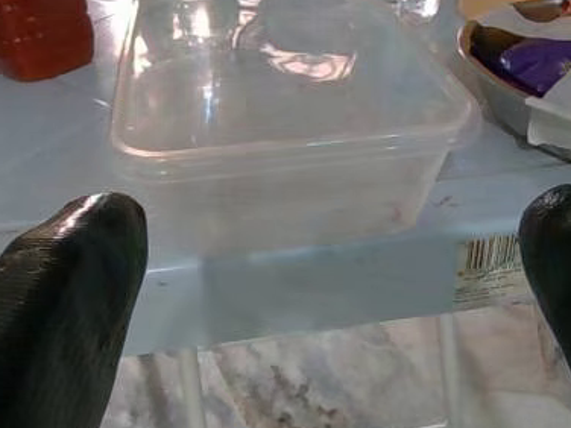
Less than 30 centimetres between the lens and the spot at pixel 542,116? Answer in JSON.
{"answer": true}
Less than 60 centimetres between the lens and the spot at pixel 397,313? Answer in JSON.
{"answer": true}
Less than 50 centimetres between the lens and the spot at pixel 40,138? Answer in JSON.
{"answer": true}
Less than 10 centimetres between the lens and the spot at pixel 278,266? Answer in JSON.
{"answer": false}
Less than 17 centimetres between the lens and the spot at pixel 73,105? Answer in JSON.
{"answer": false}
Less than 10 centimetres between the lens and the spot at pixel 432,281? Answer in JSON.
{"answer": false}
